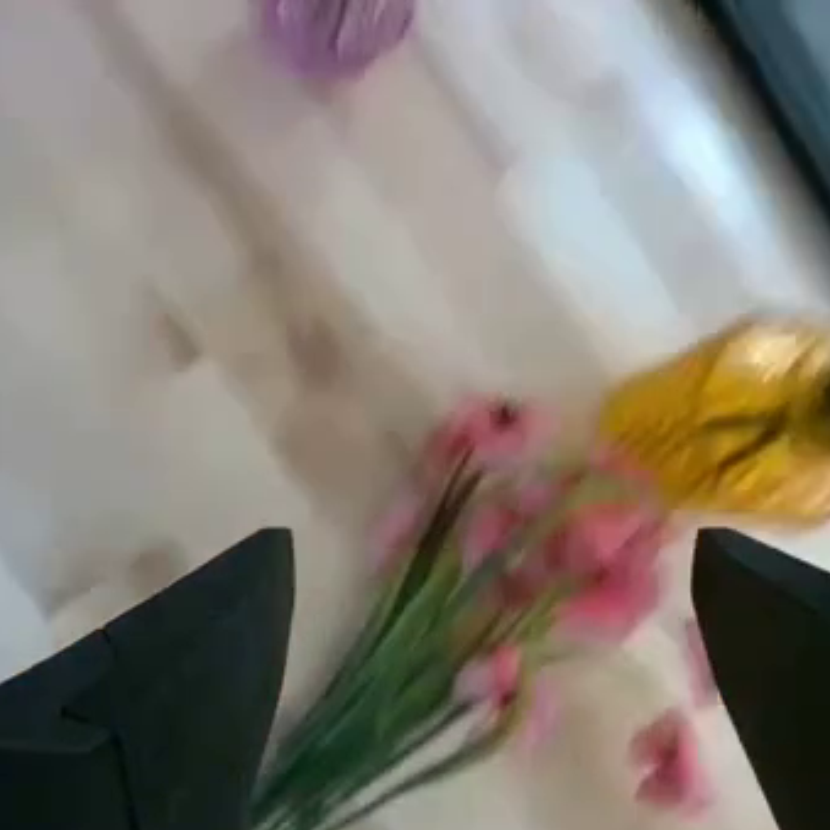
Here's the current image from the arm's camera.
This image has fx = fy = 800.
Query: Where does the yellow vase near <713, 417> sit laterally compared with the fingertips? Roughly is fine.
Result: 0.08 m right
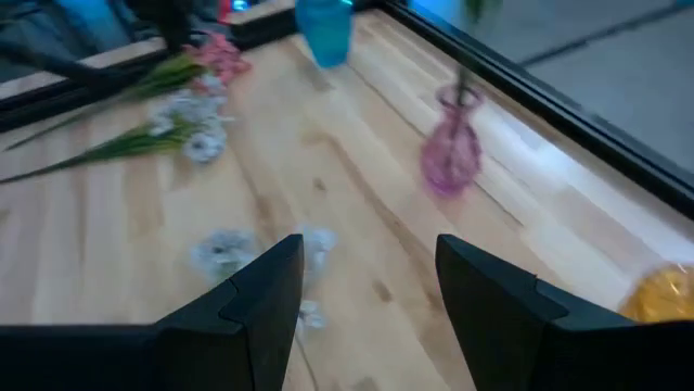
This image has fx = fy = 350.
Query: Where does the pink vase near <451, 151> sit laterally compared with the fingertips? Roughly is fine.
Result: 0.09 m right
